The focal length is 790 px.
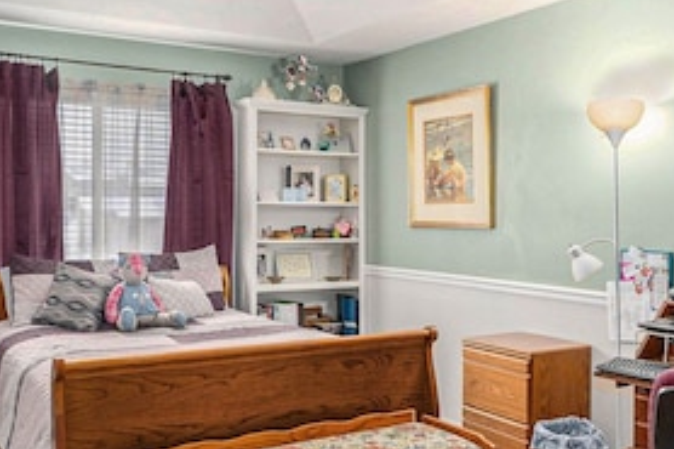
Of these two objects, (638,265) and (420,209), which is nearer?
(638,265)

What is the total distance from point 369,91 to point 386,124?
36cm

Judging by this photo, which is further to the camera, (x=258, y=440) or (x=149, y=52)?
(x=149, y=52)

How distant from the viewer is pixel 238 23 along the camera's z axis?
502cm

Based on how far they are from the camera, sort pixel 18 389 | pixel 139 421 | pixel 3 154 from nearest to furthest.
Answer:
pixel 139 421, pixel 18 389, pixel 3 154

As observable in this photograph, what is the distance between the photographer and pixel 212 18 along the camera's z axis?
489 cm

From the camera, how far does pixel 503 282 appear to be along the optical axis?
4782mm

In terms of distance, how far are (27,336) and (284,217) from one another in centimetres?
233

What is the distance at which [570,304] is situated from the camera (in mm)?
4324

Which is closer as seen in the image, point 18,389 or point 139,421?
point 139,421

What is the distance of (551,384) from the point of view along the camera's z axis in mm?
3985

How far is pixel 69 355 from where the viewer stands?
3547 millimetres

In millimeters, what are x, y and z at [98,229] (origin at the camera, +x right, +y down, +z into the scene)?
(-1583, 31, 5174)

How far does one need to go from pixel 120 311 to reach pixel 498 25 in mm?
2808

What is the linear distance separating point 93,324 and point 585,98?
9.69ft

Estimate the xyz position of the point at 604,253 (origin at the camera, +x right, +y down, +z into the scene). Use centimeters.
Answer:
(142, 15, 420)

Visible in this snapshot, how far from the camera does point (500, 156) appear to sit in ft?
15.9

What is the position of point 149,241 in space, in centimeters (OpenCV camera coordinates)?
(-129, 11, 535)

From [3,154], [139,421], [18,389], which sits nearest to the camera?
[139,421]

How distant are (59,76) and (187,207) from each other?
119cm

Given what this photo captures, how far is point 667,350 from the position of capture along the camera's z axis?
355 cm

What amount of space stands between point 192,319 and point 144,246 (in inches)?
33.7

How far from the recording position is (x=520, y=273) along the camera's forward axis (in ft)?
15.4
